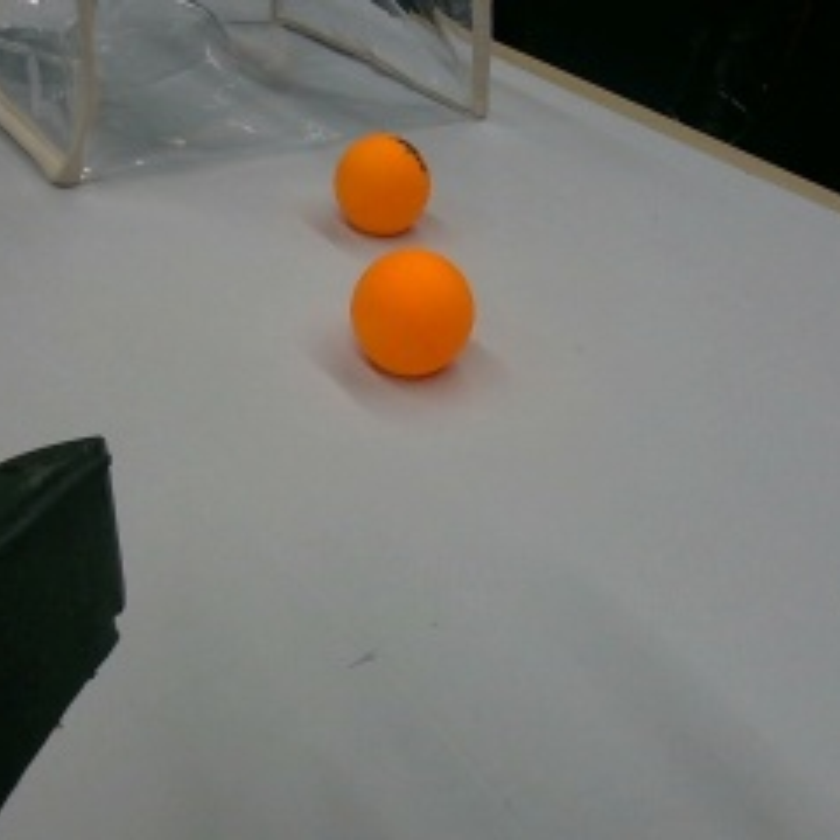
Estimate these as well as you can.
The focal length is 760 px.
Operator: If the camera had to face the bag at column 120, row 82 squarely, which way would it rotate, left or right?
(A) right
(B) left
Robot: (B) left
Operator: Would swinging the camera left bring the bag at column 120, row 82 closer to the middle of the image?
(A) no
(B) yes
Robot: (B) yes
